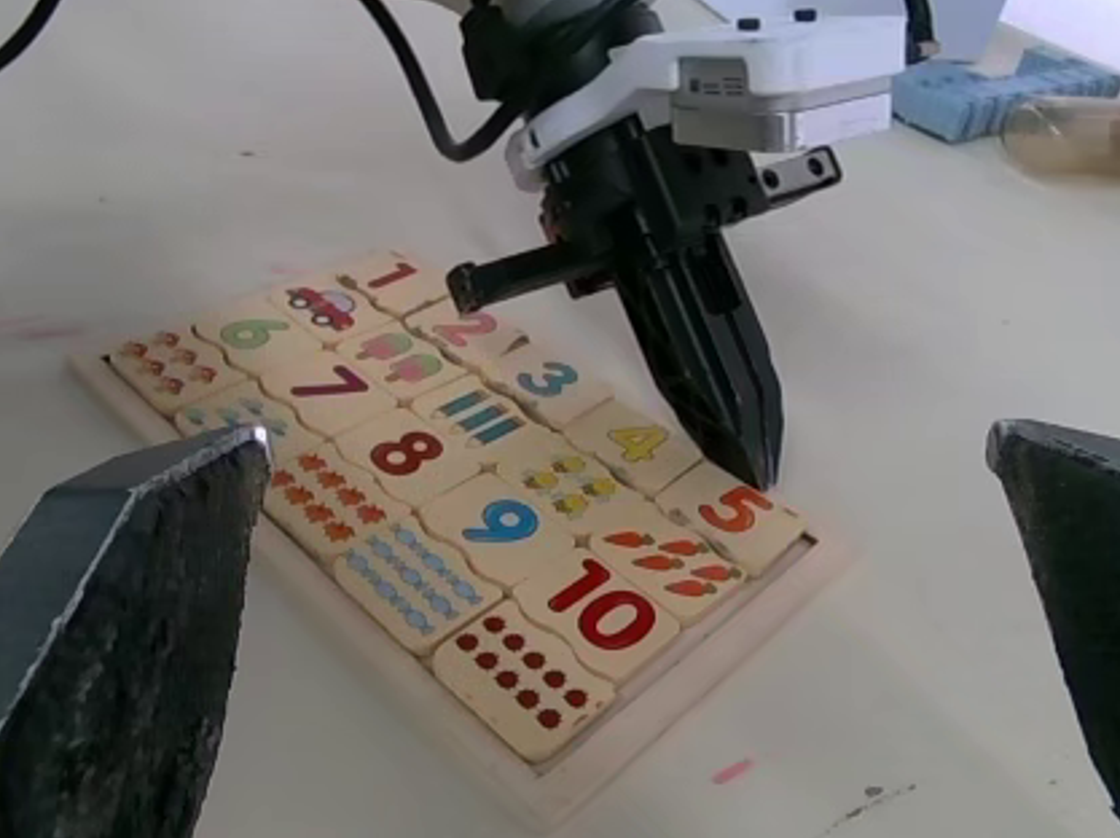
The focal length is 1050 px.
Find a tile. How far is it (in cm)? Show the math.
Pixel: (538, 707)
Opposite edges: (467, 630), (576, 733)
Apparent span = sqrt((576 - 467)^2 + (733 - 630)^2) = 150 px
Actual span: about 3.5 cm
Depth = focal length * actual span / apparent span = 1050 * 3.5 / 150 = 24.5 cm
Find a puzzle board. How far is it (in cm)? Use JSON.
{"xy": [514, 543], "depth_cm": 27.1}
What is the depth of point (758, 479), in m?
0.300
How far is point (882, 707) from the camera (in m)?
0.247
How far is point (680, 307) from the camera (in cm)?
29.0
